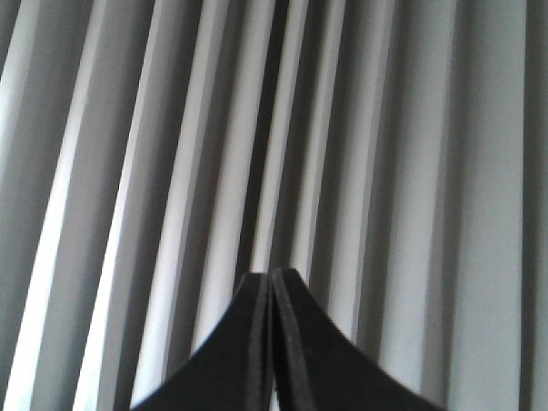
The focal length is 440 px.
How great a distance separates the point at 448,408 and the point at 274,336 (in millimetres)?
816

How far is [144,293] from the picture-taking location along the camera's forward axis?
0.827m

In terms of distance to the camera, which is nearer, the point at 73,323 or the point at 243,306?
the point at 243,306

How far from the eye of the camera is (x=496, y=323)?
78.1 centimetres

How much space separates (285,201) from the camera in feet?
2.667

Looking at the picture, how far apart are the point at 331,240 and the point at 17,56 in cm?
66.1

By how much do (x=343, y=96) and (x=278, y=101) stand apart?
0.402ft

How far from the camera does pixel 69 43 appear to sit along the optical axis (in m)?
0.893

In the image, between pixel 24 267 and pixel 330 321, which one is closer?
pixel 330 321

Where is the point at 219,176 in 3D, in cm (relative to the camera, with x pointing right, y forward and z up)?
(-10.2, 83.5, 5.4)

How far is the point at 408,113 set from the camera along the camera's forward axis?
82.8cm

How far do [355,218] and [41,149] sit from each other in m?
0.601

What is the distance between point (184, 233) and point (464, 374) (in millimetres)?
547

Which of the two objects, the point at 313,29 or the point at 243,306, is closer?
the point at 243,306

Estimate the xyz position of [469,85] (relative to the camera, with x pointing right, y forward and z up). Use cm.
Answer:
(37.5, 84.9, 23.1)

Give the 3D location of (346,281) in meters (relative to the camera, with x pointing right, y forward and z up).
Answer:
(0.127, 0.784, -0.132)

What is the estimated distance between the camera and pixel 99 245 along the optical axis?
845 mm

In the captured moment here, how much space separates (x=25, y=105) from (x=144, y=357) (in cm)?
50.4

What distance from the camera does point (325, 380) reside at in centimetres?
6.9

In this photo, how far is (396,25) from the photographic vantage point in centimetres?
85.5

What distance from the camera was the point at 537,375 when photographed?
0.776 m
